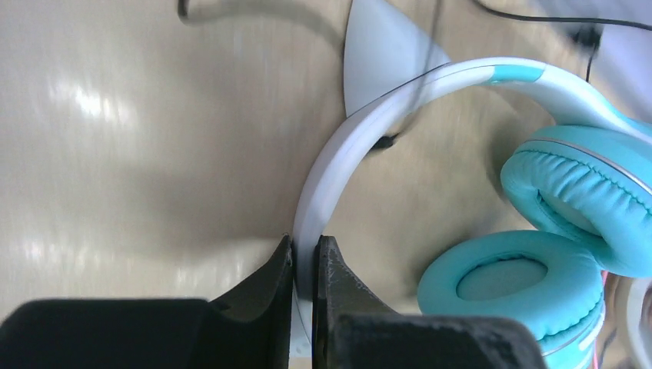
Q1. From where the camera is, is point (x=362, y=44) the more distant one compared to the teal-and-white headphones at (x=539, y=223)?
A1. Nope.

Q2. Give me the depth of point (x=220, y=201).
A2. 0.140 m.

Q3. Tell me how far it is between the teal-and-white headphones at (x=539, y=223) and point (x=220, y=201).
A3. 0.168 m.

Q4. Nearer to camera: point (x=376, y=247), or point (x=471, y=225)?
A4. Point (x=376, y=247).

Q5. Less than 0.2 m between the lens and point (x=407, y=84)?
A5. Yep.

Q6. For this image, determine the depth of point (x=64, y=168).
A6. 0.114 m.

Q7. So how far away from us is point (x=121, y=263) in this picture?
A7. 0.131 m.

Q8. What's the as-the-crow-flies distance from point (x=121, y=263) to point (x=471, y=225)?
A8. 0.190 m.

